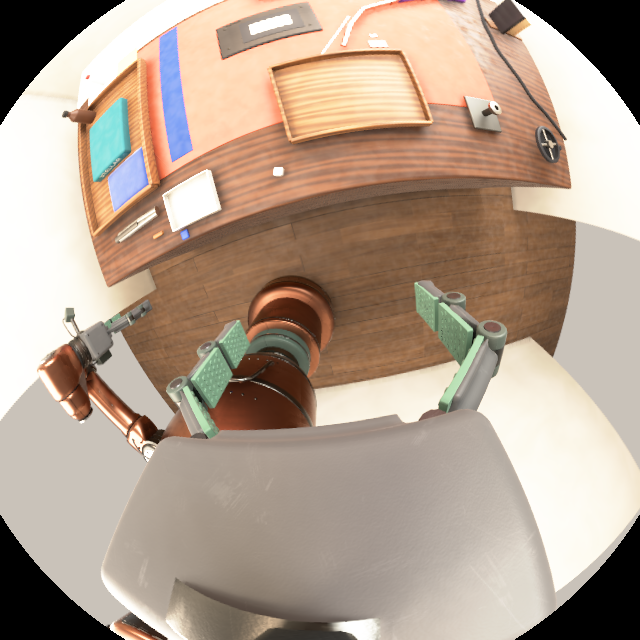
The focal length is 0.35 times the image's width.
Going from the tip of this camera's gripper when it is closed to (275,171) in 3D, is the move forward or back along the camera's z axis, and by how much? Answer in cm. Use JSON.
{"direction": "forward", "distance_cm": 28.1}

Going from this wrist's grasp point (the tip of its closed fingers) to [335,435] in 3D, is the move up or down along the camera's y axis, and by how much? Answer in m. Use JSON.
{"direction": "down", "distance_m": 0.030}

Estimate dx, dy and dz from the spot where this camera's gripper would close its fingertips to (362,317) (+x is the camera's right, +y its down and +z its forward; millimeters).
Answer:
(268, -13, 1264)

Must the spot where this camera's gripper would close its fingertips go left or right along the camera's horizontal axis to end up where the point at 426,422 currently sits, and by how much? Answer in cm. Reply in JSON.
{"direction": "right", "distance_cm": 1.8}

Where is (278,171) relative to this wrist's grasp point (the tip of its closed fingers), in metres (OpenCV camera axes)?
(-0.104, -0.350, 0.281)

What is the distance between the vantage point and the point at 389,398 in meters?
1.452

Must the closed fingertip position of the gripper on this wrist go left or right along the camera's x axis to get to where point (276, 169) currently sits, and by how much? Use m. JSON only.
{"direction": "left", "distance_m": 0.109}

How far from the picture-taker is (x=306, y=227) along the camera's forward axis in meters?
1.197

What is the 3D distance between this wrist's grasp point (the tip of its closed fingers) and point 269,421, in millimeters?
375

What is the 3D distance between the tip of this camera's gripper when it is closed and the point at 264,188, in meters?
0.479

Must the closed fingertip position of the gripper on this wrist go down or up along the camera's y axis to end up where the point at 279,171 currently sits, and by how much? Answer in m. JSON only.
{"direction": "up", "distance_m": 0.350}

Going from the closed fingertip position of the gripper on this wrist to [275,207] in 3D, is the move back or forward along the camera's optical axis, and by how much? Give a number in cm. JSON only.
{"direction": "forward", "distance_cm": 34.7}

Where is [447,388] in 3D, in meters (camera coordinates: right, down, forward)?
(0.043, 0.023, 0.066)

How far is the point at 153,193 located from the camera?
480mm

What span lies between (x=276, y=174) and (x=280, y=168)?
18 mm

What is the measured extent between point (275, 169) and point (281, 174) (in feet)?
0.066

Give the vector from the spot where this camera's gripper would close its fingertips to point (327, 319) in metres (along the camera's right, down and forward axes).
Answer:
(0.036, 0.001, 1.065)

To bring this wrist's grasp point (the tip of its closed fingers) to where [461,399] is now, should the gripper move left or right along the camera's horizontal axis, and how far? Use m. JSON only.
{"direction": "right", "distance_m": 0.043}

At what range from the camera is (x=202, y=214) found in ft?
1.665
